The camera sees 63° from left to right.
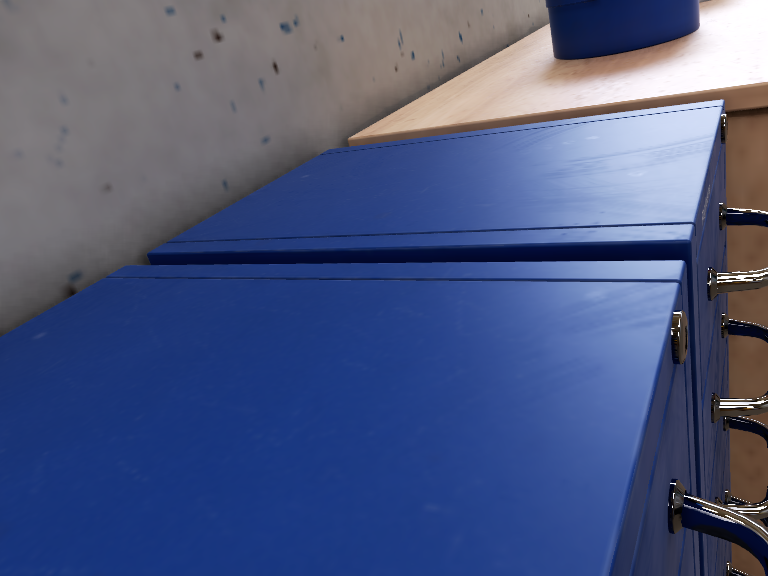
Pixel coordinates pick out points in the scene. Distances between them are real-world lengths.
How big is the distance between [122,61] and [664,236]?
43.0cm

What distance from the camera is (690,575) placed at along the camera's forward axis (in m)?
0.320

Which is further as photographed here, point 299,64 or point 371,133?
point 371,133

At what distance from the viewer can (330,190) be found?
0.549 m

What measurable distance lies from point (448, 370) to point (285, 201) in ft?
1.115

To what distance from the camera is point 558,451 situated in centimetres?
19.5

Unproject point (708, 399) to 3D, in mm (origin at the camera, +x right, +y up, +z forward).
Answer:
(209, -72, 404)

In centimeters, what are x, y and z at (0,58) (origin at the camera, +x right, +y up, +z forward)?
(-26.0, 15.5, 42.6)

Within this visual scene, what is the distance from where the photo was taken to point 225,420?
0.843 feet

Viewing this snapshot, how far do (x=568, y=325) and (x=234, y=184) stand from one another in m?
0.434

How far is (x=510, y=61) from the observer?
1012 millimetres

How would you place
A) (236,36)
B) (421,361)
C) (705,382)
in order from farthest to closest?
(236,36) → (705,382) → (421,361)

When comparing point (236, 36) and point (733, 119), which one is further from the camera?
point (236, 36)

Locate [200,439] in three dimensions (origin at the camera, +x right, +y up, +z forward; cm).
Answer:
(-7.3, -6.0, 24.9)

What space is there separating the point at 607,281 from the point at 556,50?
0.716 meters

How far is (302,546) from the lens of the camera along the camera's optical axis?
18.5 centimetres

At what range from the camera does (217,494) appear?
0.709ft

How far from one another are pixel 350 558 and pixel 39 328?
0.321 m

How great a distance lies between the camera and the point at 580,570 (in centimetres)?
15.6

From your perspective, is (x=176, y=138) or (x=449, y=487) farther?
(x=176, y=138)

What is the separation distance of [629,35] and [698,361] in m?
0.614

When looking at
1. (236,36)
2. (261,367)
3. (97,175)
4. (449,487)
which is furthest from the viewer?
(236,36)

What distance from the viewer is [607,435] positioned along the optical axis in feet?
0.645
